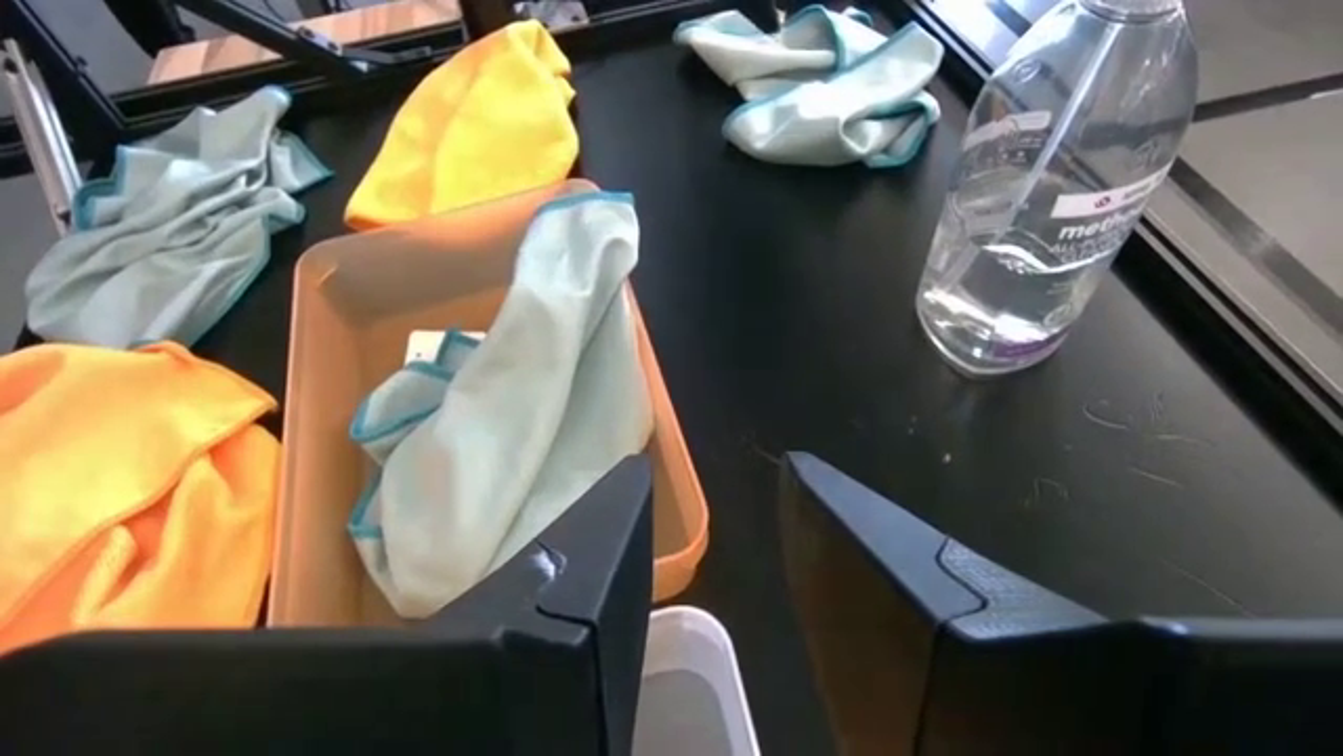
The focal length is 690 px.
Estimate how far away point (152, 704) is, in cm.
3.4
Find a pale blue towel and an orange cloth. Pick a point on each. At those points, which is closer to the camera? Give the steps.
Pale blue towel: pixel (496, 427), depth ~ 34.7 cm
Orange cloth: pixel (137, 454), depth ~ 38.3 cm
Compare the depths: 34.7 < 38.3
Closer to the camera: pale blue towel
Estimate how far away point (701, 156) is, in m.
0.55
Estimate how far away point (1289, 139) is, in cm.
173.3
